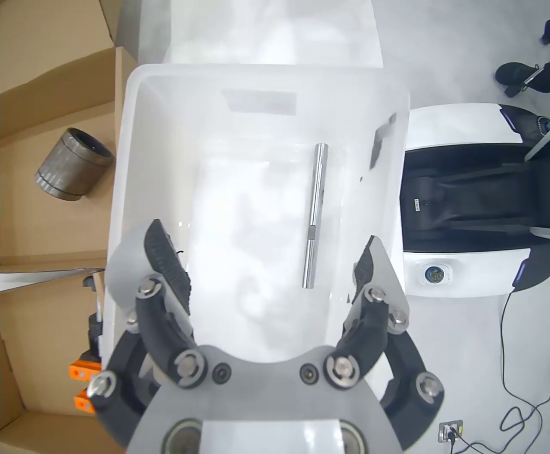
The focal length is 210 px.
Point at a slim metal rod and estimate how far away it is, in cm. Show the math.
Location: (315, 216)
Edges: (308, 288), (322, 143)
Span in pixels = √((322 - 308)² + (288 - 143)²) = 146 px
Actual span ≈ 15.8 cm
Distance from the camera = focal length × actual span / span in pixels = 210 × 15.8 / 146 = 22.7 cm
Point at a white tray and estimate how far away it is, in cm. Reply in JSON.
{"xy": [129, 181], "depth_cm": 15.4}
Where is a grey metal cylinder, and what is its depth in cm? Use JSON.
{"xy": [73, 165], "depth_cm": 21.3}
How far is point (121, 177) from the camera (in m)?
0.15
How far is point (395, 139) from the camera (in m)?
0.13
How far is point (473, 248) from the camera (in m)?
0.53
